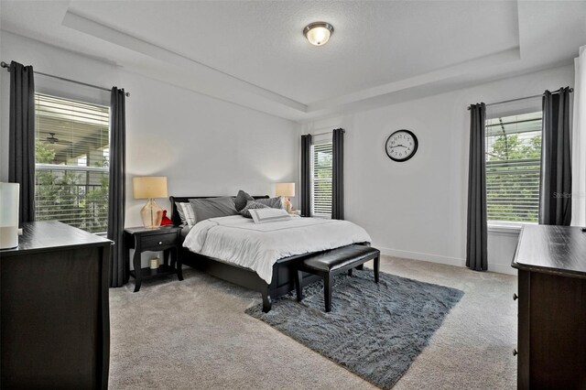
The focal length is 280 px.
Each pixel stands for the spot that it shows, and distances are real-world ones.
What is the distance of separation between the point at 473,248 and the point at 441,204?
75 centimetres

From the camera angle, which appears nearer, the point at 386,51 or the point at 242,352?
the point at 242,352

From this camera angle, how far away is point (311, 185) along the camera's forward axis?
19.5ft

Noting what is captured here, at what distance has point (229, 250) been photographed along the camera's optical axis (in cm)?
298

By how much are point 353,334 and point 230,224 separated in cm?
189

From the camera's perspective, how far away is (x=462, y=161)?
4.12m

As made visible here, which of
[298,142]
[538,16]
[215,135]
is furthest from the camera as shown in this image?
[298,142]

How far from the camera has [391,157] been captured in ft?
15.9

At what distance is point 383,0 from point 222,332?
120 inches

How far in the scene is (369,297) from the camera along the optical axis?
9.47 ft

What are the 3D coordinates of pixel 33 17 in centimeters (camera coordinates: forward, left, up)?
(251, 229, 157)

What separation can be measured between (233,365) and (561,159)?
3999mm

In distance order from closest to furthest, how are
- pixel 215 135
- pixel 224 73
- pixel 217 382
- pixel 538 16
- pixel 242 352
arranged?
pixel 217 382, pixel 242 352, pixel 538 16, pixel 224 73, pixel 215 135

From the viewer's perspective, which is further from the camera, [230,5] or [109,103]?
[109,103]

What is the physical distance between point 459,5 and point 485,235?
283 centimetres

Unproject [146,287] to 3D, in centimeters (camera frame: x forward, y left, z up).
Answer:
(331, 171, -107)

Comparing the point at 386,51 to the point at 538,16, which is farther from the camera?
the point at 386,51

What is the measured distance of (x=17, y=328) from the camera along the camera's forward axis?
121cm

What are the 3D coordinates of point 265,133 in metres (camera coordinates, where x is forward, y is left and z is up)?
(5.47, 0.54, 1.19)

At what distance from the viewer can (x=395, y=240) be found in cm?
482

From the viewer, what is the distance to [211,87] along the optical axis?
4.11 m

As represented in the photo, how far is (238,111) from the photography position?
497 cm

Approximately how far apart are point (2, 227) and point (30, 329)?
0.46 meters
